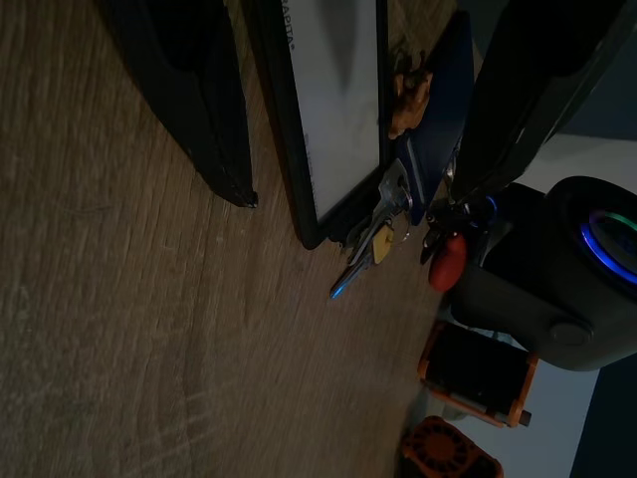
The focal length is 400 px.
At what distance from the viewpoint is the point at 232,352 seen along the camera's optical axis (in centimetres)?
13.7

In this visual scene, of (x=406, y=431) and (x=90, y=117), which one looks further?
(x=406, y=431)

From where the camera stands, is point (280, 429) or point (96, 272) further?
point (280, 429)

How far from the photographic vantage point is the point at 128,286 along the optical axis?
9.7cm

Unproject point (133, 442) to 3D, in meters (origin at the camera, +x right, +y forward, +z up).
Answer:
(-0.051, 0.112, -0.056)

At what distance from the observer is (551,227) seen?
0.310m

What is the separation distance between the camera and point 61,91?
0.239 ft

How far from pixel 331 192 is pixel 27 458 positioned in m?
0.119

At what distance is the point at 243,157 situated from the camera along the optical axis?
10.4cm

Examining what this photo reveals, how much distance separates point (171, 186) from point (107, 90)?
0.026 meters

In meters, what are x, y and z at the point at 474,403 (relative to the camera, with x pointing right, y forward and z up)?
(0.140, 0.342, -0.137)

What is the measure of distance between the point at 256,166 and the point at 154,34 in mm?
59

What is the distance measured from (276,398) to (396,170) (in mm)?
119

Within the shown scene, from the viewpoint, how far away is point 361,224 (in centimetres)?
18.3

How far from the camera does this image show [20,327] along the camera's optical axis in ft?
0.260

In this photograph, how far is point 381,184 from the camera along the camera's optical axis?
18.5cm

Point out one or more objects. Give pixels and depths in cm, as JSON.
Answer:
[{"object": "card", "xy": [333, 111], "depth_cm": 13.9}, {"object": "keys", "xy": [371, 231], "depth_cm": 18.9}]
